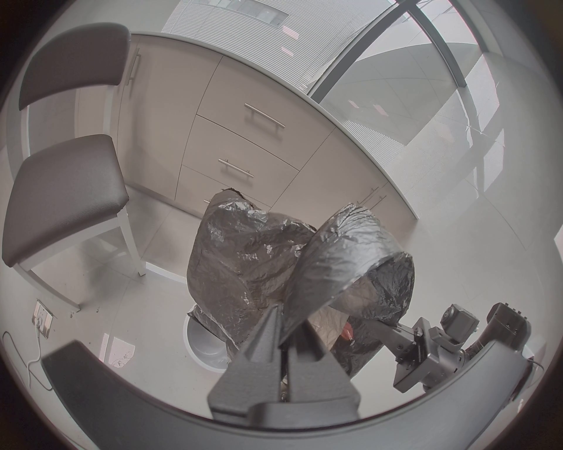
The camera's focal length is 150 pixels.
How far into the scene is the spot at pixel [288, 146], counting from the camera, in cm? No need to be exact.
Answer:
about 52 centimetres
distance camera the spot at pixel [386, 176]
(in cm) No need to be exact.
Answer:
about 59 centimetres
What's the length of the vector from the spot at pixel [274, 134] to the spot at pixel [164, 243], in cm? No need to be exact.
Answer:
about 70 centimetres
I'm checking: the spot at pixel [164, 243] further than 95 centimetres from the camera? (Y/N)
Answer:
N
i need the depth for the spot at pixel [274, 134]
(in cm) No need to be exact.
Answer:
about 49 centimetres
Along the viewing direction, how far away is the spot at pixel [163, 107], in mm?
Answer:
about 377 millimetres
